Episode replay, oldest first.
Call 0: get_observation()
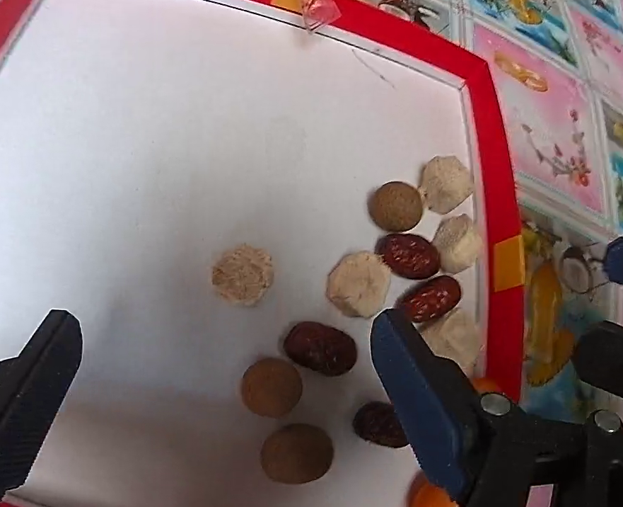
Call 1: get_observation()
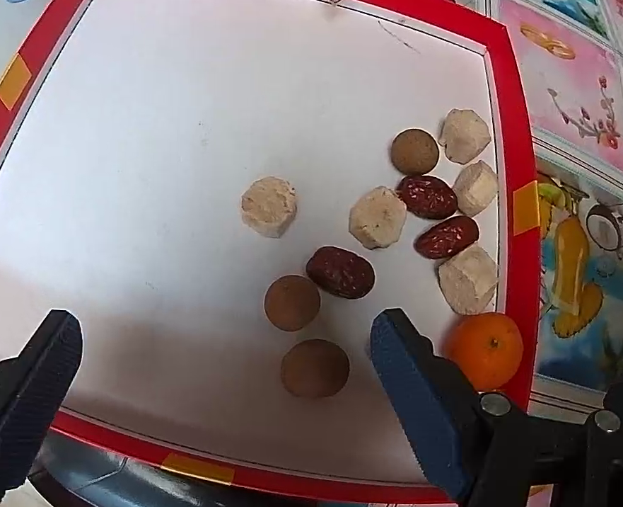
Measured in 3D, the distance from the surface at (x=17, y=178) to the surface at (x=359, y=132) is 17.0 centimetres.
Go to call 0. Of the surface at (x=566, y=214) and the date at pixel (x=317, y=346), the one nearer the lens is the date at pixel (x=317, y=346).
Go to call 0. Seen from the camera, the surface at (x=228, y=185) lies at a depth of 17.6 centimetres.
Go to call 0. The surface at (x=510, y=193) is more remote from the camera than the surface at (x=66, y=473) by 7.9 centimetres.
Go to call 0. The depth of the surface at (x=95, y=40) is 17.2 centimetres.
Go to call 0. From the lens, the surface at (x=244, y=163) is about 18.2 centimetres away.
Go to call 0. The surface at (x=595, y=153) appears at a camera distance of 28.7 centimetres.
